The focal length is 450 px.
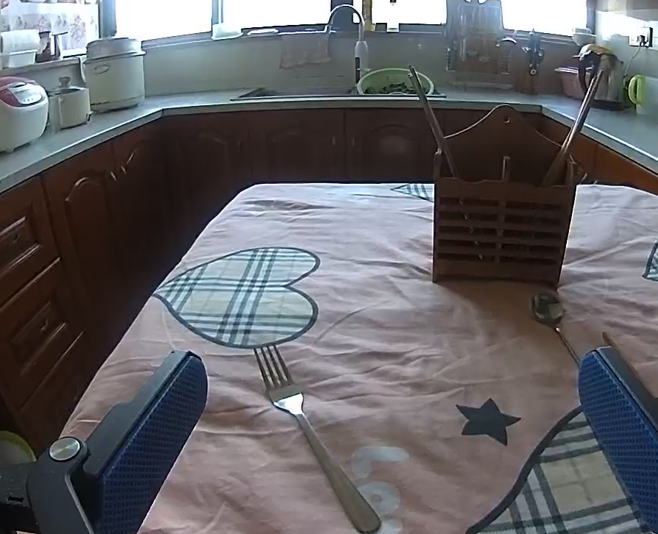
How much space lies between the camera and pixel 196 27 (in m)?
1.994

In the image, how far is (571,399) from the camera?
312 mm

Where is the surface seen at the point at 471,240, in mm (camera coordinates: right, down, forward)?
(150, -27, 465)

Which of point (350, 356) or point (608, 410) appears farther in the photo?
point (350, 356)

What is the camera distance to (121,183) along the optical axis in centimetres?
134.5

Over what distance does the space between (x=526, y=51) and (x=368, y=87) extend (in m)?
0.732

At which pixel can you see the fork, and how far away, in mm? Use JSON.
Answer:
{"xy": [311, 435], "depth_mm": 312}

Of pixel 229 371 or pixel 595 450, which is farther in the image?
pixel 229 371

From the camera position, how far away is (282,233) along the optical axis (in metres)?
0.615

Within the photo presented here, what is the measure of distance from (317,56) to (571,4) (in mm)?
1342

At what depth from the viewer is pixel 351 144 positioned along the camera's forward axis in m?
1.586

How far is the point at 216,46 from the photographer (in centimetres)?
193.4

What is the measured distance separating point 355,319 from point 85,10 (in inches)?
86.56

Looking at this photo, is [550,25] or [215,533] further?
[550,25]

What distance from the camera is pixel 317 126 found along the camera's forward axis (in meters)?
1.564

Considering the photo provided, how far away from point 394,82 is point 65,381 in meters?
1.609

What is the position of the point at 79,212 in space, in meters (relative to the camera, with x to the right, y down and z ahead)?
(-0.694, -0.131, 1.116)

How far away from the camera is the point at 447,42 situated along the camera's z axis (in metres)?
1.746
